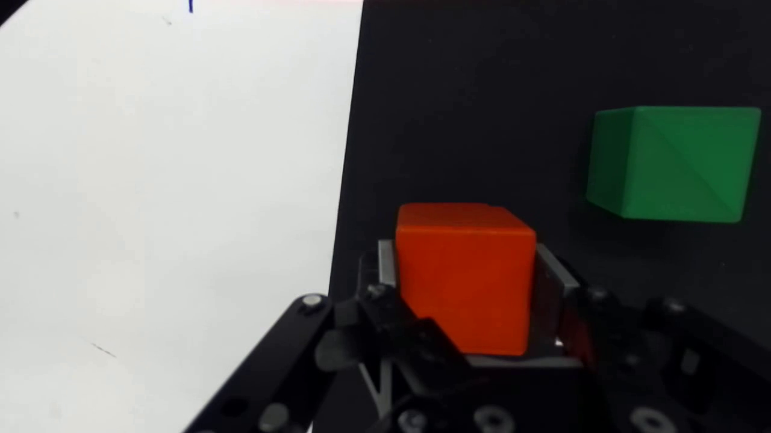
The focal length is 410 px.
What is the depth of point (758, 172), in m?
0.22
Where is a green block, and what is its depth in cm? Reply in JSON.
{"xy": [686, 165], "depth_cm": 17.9}
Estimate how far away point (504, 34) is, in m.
0.23
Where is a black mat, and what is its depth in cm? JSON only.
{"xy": [464, 90], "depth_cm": 23.4}
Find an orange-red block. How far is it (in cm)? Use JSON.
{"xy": [464, 282], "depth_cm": 16.0}
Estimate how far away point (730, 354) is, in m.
0.10
